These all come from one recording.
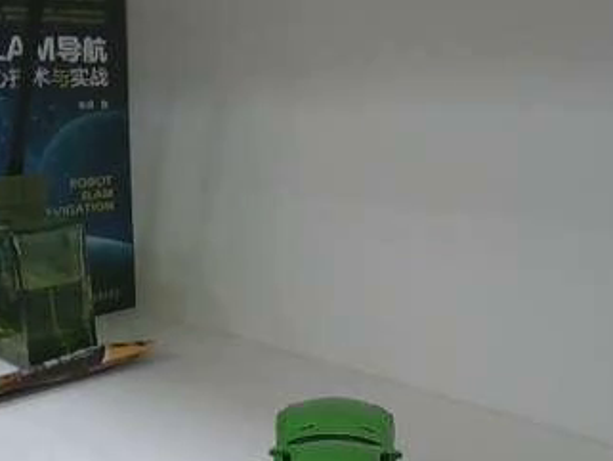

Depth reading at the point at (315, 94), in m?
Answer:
about 0.426 m
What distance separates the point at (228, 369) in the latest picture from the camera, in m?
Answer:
about 0.443 m
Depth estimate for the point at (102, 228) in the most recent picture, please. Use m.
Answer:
about 0.557 m
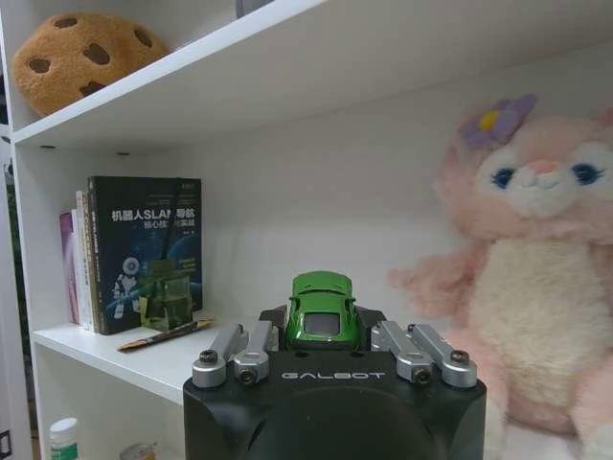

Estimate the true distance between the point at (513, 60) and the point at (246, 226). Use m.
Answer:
about 0.445 m
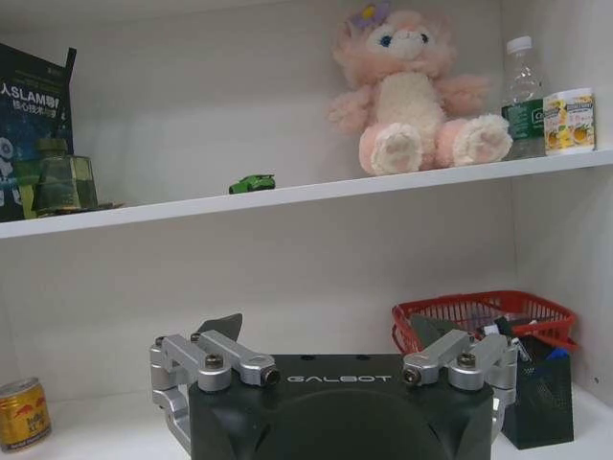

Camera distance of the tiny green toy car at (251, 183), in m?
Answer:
about 0.505 m
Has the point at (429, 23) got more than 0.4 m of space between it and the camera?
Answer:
yes
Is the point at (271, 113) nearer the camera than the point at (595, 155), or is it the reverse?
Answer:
the point at (595, 155)
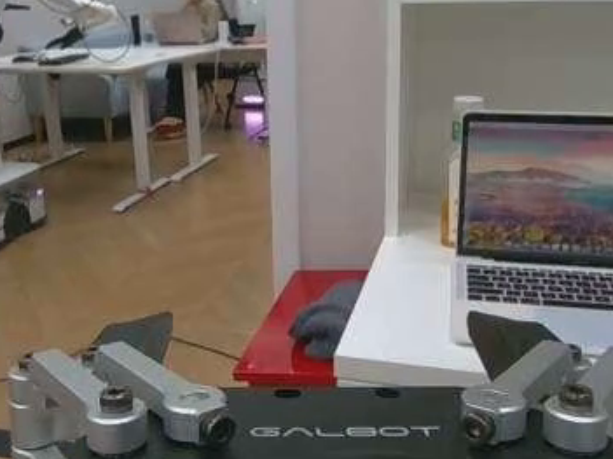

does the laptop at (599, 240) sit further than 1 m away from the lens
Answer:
no
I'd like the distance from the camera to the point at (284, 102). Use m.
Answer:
about 1.202 m
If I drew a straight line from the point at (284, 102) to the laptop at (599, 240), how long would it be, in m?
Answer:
about 0.590 m
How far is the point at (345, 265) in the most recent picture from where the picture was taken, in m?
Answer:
about 1.294 m
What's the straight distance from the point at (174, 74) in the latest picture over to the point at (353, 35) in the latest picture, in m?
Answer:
about 4.295 m
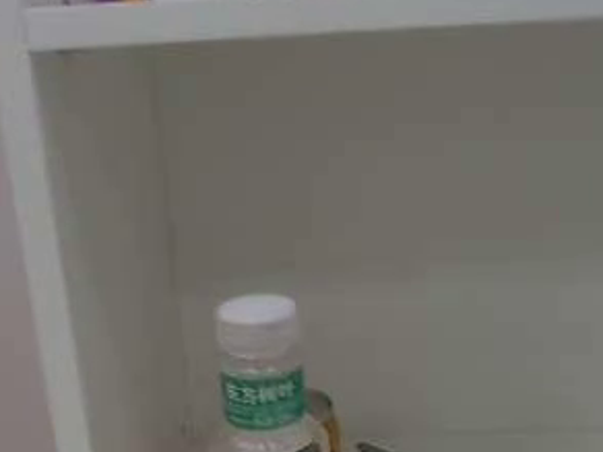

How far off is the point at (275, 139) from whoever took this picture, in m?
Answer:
about 0.603 m
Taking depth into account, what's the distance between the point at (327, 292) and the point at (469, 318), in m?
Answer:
about 0.113 m
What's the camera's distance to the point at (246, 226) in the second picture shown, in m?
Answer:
about 0.651 m
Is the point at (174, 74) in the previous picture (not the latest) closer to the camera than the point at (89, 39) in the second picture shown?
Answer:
no
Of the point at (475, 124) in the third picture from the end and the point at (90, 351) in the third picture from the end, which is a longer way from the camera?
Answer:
the point at (90, 351) in the third picture from the end
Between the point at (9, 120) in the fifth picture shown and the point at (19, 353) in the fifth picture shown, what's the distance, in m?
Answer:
about 0.354 m
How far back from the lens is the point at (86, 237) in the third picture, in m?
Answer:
about 0.685 m
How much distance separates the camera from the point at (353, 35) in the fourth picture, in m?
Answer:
about 1.144 m
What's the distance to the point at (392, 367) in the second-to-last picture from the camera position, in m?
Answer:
about 0.676 m
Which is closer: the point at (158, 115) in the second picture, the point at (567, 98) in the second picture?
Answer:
the point at (567, 98) in the second picture
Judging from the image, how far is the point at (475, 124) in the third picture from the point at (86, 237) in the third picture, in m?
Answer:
about 0.666 m
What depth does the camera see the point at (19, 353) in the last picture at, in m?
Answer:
about 0.666 m
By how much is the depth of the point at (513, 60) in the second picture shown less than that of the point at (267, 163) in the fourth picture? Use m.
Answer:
3.862 m
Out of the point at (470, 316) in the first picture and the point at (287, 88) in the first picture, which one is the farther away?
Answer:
the point at (287, 88) in the first picture
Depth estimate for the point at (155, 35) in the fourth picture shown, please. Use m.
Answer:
about 4.715 m
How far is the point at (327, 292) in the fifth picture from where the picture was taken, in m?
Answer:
about 0.631 m
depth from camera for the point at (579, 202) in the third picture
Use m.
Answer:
about 0.518 m
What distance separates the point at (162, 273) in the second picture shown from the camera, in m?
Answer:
about 0.614 m
